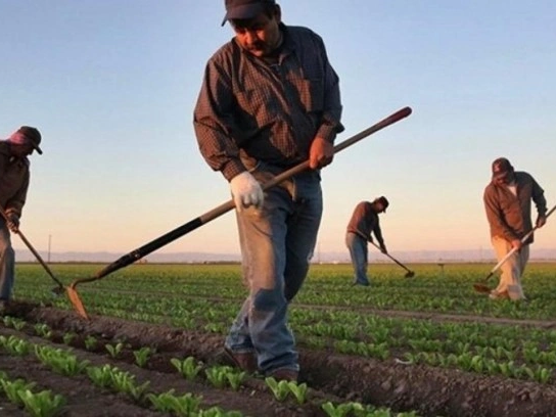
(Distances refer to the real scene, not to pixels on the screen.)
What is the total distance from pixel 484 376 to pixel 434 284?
13.3 metres

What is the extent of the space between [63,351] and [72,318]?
3.14m

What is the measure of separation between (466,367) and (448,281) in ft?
48.3

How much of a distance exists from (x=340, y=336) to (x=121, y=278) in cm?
1698

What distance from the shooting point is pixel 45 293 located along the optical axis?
1250 cm

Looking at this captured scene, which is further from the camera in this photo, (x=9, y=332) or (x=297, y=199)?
(x=9, y=332)

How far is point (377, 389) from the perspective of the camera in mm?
4914

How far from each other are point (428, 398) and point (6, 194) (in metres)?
6.56

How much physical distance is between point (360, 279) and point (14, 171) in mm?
9567

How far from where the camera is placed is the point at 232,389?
4170mm

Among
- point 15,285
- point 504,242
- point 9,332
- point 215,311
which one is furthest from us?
point 15,285

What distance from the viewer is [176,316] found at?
902 centimetres

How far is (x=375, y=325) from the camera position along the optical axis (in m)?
7.60

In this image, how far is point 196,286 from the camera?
17.6 metres

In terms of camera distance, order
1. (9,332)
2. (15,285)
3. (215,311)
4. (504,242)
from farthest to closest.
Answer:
(15,285), (504,242), (215,311), (9,332)

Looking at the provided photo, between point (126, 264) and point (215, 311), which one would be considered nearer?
point (126, 264)

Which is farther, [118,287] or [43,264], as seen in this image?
[118,287]

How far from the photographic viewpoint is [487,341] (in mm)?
6409

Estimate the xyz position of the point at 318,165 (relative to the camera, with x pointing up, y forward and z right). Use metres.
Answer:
(0.26, 4.51, 0.24)

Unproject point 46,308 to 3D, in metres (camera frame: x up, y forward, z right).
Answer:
(-1.25, 9.49, -2.89)

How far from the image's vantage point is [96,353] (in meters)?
5.90

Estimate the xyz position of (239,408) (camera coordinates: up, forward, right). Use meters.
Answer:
(-0.98, 3.69, -0.19)

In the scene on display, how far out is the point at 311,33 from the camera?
16.0ft
